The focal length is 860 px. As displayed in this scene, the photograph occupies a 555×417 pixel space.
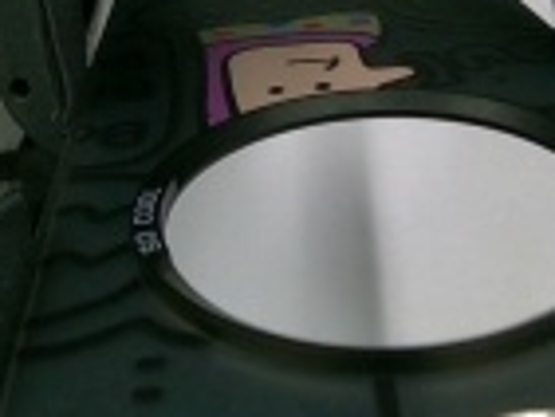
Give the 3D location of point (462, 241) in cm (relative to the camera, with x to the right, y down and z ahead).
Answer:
(5.2, 0.9, 23.8)

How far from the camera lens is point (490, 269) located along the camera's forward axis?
0.762 ft

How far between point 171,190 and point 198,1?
0.066 m

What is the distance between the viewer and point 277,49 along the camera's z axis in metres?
0.140

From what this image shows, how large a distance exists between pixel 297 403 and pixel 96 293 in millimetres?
21

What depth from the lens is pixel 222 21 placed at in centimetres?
15.2

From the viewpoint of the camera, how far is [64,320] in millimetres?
77

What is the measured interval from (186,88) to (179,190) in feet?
0.094

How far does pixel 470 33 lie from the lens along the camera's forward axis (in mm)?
141

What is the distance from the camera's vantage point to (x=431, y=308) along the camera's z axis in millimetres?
225

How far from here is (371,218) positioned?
24.4 centimetres

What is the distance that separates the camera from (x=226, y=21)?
5.98 inches

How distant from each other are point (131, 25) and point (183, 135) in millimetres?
45

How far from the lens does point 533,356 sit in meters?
0.078

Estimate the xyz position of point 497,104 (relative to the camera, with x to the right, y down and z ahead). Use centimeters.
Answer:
(3.2, -1.5, 11.9)

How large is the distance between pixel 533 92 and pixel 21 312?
7.7cm

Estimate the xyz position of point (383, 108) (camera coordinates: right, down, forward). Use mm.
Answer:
(15, -14, 121)
